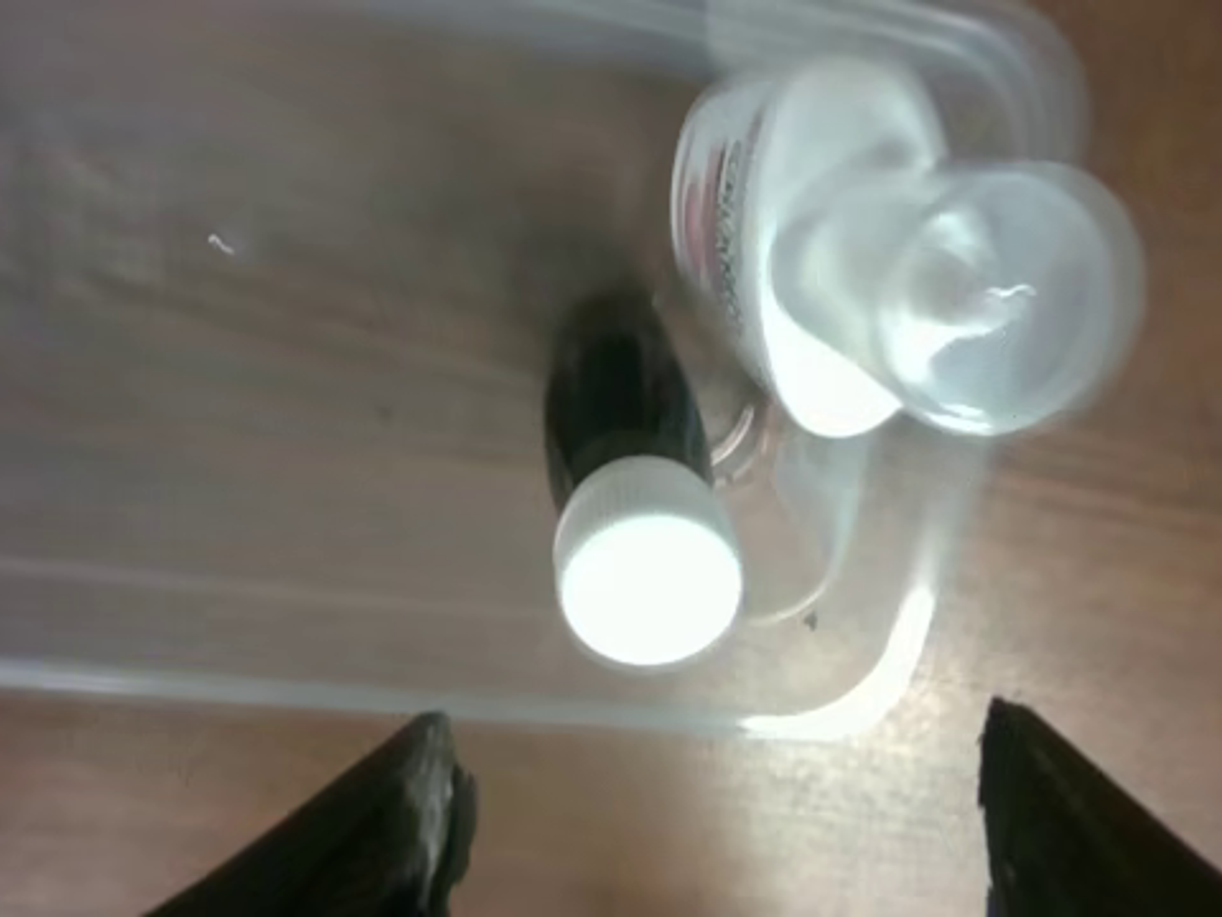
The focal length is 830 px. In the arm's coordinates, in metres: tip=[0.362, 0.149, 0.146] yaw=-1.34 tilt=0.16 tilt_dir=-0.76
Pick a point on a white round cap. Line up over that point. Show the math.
White round cap: pixel (647, 556)
Spot straight below the gripper: (653, 581)
Offset right in the image ≈ -0.001 m
Offset up in the image ≈ 0.004 m
Image right, in the arm's axes = (cos(yaw), sin(yaw)) = (cos(-1.34), sin(-1.34)) = (0.229, -0.973)
Image up, in the arm's axes = (-sin(yaw), cos(yaw)) = (0.973, 0.229)
Move = offset right · image right + offset up · image up = -0.001 · (0.229, -0.973) + 0.004 · (0.973, 0.229) = (0.004, 0.002) m
Goal = tip + move = (0.362, 0.149) + (0.004, 0.002) = (0.366, 0.151) m
Distance to move = √(0.004² + 0.002²) = 0.004 m
Lined up already (within 0.02 m)? 0.004 < 0.02, so yes
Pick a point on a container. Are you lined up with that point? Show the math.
Container: pixel (255, 225)
Spot straight below the gripper: (653, 581)
Offset right in the image ≈ -0.094 m
Offset up in the image ≈ 0.049 m
Image right, in the arm's axes = (cos(yaw), sin(yaw)) = (cos(-1.34), sin(-1.34)) = (0.229, -0.973)
Image up, in the arm's axes = (-sin(yaw), cos(yaw)) = (0.973, 0.229)
Move = offset right · image right + offset up · image up = -0.094 · (0.229, -0.973) + 0.049 · (0.973, 0.229) = (0.026, 0.103) m
Goal = tip + move = (0.362, 0.149) + (0.026, 0.103) = (0.388, 0.252) m
Distance to move = √(0.026² + 0.103²) = 0.106 m
Lined up (within 0.02 m)? 0.106 ≥ 0.02, so no
